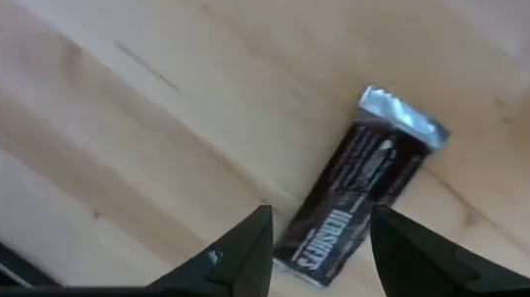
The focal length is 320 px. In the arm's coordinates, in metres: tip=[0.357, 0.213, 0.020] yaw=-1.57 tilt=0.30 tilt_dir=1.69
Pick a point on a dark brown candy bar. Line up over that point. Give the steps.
Dark brown candy bar: at (394, 135)
Going straight down, the gripper lands at: (337, 204)
Gap right in the image ≈ 0.017 m
Gap up in the image ≈ 0.028 m
Image right, in the arm's axes = (cos(yaw), sin(yaw)) = (cos(-1.57), sin(-1.57)) = (0.001, -1.000)
Image up, in the arm's axes = (-sin(yaw), cos(yaw)) = (1.000, 0.001)
Move = gap right × image right + gap up × image up = 0.017 × (0.001, -1.000) + 0.028 × (1.000, 0.001) = (0.028, -0.017) m
Target = tip + move = (0.357, 0.213) + (0.028, -0.017) = (0.385, 0.196) m
Length of the move = √(0.028² + (-0.017)²) = 0.033 m
Lined up already (within 0.02 m)? 0.033 ≥ 0.02, so no
